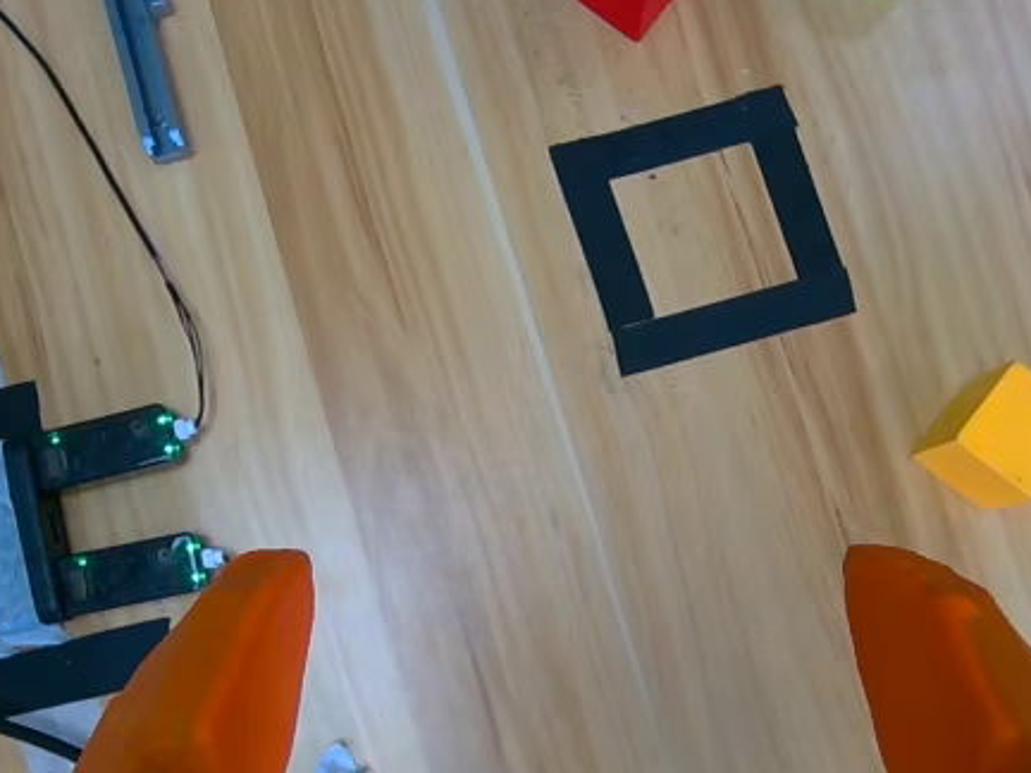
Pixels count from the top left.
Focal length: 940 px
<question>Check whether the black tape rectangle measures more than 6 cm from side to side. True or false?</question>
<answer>true</answer>
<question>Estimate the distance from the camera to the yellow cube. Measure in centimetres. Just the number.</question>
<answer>34.3</answer>
